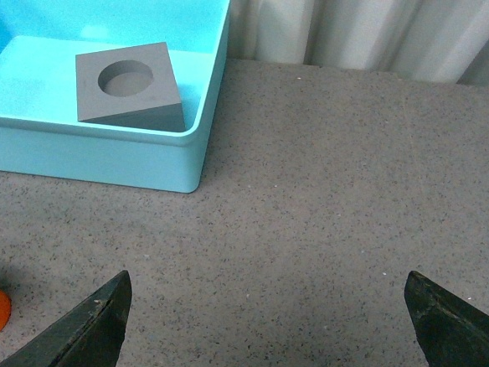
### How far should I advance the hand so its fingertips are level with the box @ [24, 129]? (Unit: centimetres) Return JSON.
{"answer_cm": 18.7}

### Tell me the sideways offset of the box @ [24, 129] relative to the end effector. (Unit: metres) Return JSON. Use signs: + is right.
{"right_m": -0.179}

